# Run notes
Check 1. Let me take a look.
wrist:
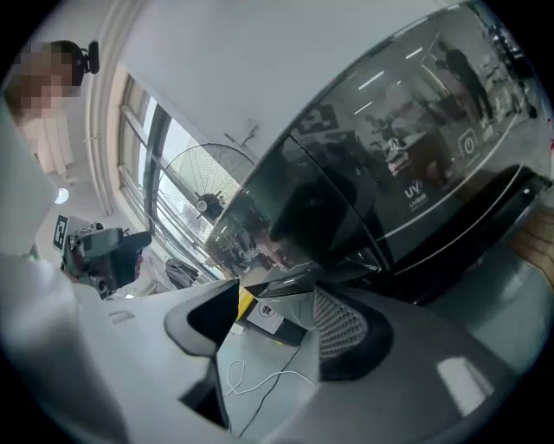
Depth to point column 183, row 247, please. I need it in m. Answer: 2.56 m
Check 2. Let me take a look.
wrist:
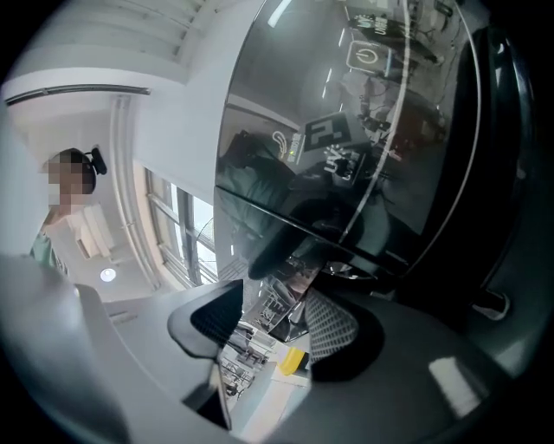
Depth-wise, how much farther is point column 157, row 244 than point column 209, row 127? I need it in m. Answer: 2.34 m
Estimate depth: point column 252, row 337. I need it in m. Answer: 2.19 m
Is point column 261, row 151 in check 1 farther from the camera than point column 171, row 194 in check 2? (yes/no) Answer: no
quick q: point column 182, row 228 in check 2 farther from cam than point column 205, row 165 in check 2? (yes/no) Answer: yes
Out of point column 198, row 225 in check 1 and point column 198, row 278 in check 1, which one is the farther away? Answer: point column 198, row 278 in check 1
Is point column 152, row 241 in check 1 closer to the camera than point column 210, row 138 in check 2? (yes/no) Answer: no
